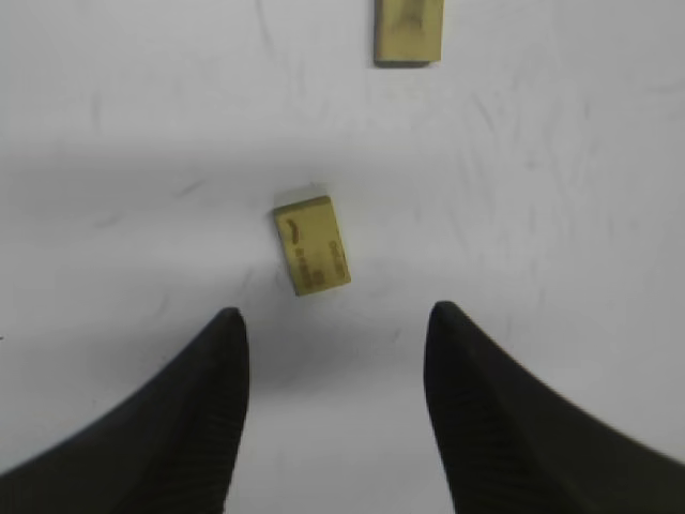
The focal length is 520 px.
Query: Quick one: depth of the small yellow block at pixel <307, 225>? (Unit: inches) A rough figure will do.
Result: About 7 in.
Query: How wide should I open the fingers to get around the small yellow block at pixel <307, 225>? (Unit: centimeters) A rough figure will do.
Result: About 2 cm.
